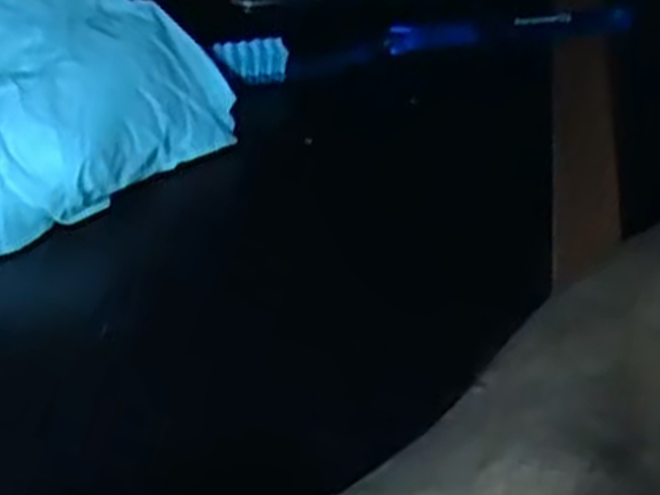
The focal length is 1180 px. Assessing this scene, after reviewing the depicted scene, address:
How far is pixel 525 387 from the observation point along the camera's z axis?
0.261 m

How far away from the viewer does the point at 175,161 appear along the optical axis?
0.421 m

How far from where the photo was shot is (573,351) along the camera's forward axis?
269 millimetres

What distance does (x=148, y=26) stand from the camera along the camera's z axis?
1.397 feet

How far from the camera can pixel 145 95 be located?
16.08 inches

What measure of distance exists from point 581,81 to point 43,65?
8.77 inches

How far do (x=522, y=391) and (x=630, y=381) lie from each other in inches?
0.95

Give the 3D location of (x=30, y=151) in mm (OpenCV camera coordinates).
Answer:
(-93, -30, 379)

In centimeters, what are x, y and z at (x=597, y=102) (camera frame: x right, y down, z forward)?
(11.5, -6.2, 49.6)

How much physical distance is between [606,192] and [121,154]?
8.65 inches

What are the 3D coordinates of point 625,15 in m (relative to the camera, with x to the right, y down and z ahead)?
(0.129, -0.101, 0.500)

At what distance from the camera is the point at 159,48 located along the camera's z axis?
1.385ft

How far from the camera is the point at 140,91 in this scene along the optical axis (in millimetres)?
407

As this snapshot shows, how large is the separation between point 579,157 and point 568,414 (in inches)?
10.67

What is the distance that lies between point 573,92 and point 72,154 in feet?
0.718

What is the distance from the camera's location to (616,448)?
0.243m

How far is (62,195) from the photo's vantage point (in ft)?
1.275
